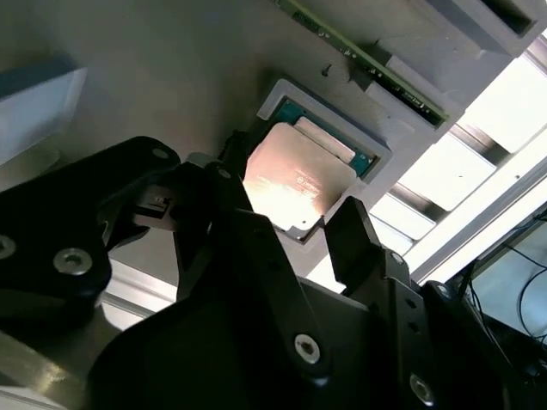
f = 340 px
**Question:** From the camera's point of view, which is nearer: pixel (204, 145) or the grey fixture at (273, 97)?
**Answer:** grey fixture at (273, 97)

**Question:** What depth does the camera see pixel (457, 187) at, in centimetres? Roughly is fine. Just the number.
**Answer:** 17

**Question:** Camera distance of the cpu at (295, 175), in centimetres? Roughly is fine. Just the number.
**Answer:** 14

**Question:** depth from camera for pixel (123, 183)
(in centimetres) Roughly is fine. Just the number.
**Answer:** 9

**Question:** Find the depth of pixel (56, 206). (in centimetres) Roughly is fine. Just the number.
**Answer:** 8

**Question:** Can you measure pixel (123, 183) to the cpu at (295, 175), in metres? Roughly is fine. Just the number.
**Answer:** 0.07

